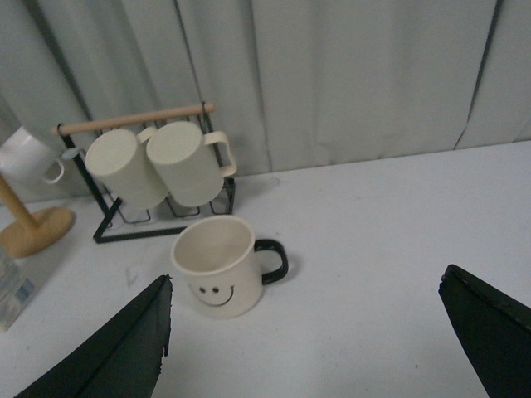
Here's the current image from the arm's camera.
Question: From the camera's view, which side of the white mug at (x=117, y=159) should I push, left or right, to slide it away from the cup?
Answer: right

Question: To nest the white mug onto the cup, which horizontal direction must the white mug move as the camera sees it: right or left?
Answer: right

